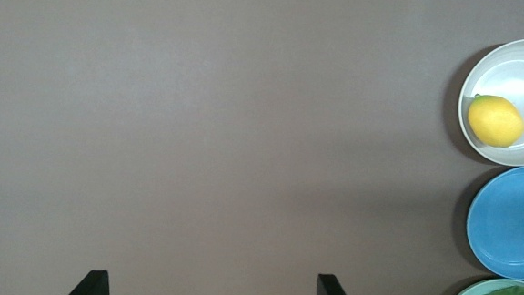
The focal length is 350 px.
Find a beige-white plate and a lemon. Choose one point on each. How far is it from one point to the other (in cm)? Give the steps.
Beige-white plate: at (506, 72), depth ≈ 55.6 cm
Lemon: at (496, 120), depth ≈ 52.6 cm
Difference across the image ≈ 8.9 cm
Depth difference = 55.6 - 52.6 = 3.0 cm
Distance = √(difference across the image² + depth difference²) = √(8.9² + 3.0²) = 9.4 cm
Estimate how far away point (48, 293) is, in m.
0.674
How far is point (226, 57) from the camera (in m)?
0.592
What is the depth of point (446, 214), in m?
0.608
